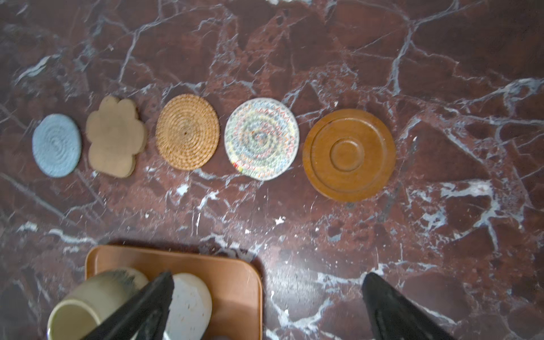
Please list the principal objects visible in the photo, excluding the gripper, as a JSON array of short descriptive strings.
["light blue round coaster", "brown flower-shaped coaster", "tan woven round coaster", "multicoloured pale round coaster", "brown round wooden coaster or dish", "tan-orange tray", "beige cup", "white round object in the tray"]
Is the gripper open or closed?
Open
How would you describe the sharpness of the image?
Slightly soft and blurry
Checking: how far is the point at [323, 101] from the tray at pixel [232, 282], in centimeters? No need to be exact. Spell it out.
Twenty-seven centimetres
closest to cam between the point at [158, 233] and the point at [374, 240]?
The point at [374, 240]
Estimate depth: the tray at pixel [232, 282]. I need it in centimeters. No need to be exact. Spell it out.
Twenty-eight centimetres
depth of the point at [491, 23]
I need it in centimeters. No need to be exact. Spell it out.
Twenty-two centimetres
